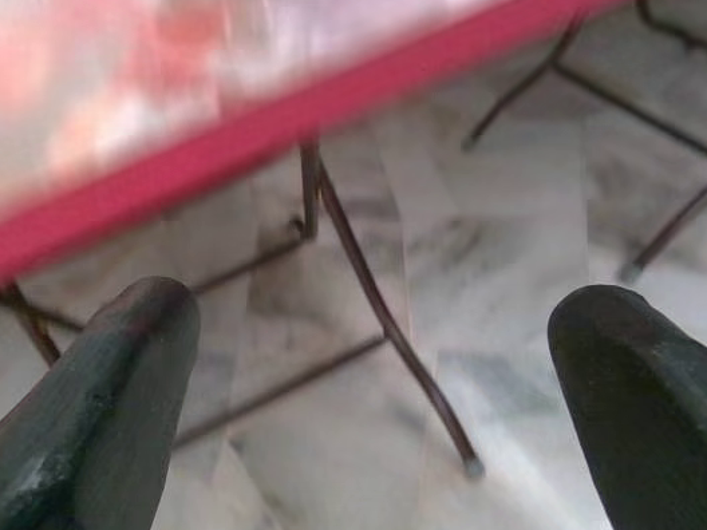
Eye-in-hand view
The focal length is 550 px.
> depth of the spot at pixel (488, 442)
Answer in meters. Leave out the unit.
0.813
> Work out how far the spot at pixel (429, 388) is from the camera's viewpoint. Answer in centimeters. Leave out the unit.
79.7
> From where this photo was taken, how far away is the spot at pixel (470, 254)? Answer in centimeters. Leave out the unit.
106.6
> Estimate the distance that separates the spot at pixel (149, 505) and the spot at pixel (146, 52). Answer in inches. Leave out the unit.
6.5
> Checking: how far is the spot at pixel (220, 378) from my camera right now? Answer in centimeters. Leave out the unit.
93.4
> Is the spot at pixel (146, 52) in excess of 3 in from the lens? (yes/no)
yes
